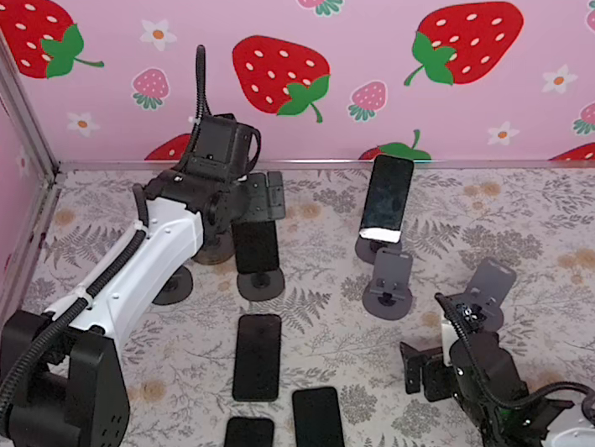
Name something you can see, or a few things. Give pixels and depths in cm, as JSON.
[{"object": "silver edged black phone", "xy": [317, 429], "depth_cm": 88.2}, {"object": "black phone", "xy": [258, 343], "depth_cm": 96.6}, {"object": "grey stand", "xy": [493, 281], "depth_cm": 95.1}, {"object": "green edged black phone", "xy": [384, 213], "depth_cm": 103.7}, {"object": "grey stand", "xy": [369, 248], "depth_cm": 110.6}]
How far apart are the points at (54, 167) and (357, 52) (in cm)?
65.7
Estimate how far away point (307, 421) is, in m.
0.904
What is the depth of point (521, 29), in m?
1.044
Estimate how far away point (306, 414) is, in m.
0.904
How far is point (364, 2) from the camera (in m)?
1.008
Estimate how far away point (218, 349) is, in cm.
98.0
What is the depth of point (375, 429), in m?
0.897
